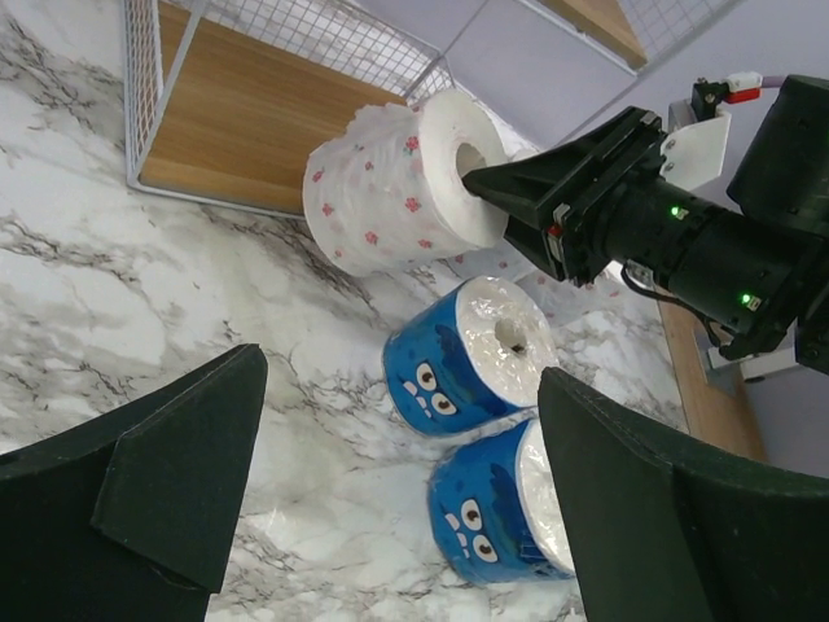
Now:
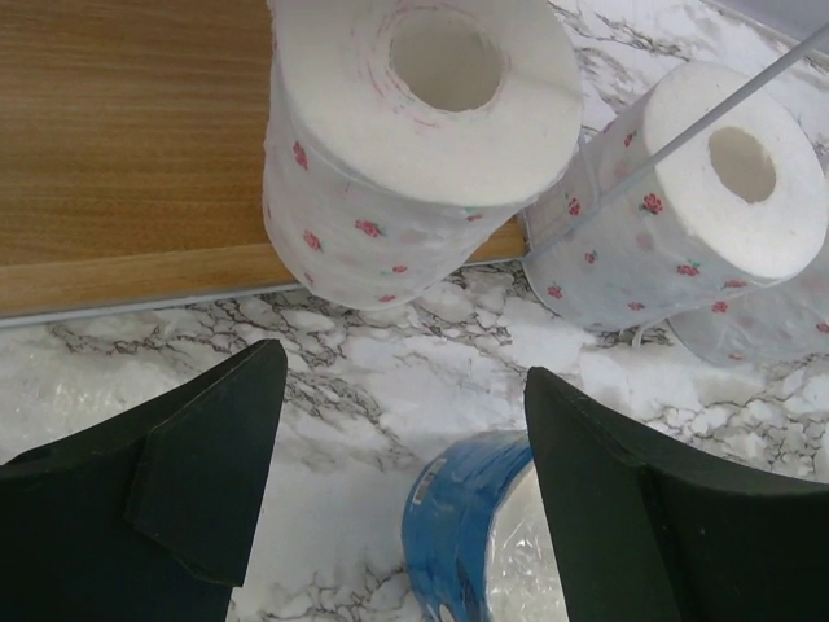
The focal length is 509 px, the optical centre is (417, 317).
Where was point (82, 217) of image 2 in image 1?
[227, 154]
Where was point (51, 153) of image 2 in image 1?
[211, 119]
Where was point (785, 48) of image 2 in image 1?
hidden
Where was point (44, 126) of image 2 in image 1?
[208, 105]
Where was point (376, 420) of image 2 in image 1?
[367, 301]
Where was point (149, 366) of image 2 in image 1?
[252, 240]
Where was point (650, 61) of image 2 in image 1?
hidden
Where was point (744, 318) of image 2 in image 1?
[552, 285]
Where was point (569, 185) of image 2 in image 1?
hidden
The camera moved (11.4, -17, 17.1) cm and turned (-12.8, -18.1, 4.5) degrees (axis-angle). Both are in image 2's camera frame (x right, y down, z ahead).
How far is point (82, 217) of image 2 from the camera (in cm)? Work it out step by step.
In image 1: (227, 154)
Lens distortion: small
With the camera's turn undone = (227, 154) rotated by (12.8, 18.1, -4.5) degrees = (370, 44)
Parallax in x = 370 − 82 = 288 px
Pixels from centre = 370 − 417 = -47 px
Depth = (focal length × move right − pixels from centre × move ahead) ÷ parallax = (509 × 11.4 − (-47) × 17.1) ÷ 288 = (5802.6 − (-803.7)) ÷ 288 = 6606.3 ÷ 288 = 22.9 cm
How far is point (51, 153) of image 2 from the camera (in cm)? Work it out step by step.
In image 1: (211, 119)
Lens distortion: small
With the camera's turn undone = (211, 119) rotated by (12.8, 18.1, -4.5) degrees = (350, 8)
Parallax in x = 350 − 51 = 299 px
Pixels from centre = 350 − 417 = -67 px
Depth = (focal length × move right − pixels from centre × move ahead) ÷ parallax = (509 × 11.4 − (-67) × 17.1) ÷ 299 = (5802.6 − (-1145.7)) ÷ 299 = 6948.3 ÷ 299 = 23.2 cm
